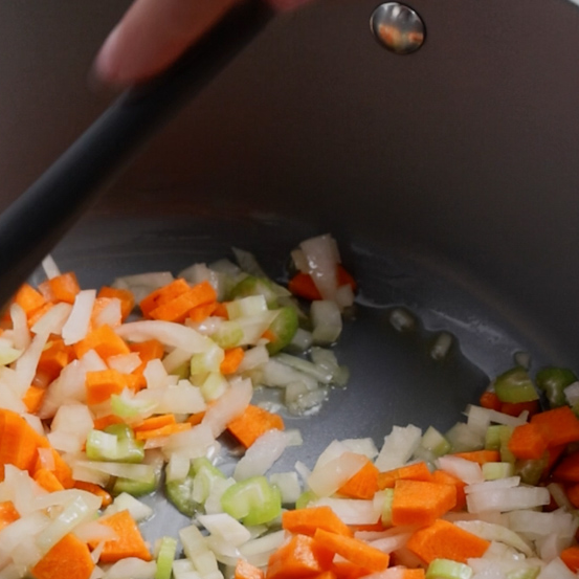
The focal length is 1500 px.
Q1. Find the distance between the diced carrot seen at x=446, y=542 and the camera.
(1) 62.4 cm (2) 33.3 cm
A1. 2

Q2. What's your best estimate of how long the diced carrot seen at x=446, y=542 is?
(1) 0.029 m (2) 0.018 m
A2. 2

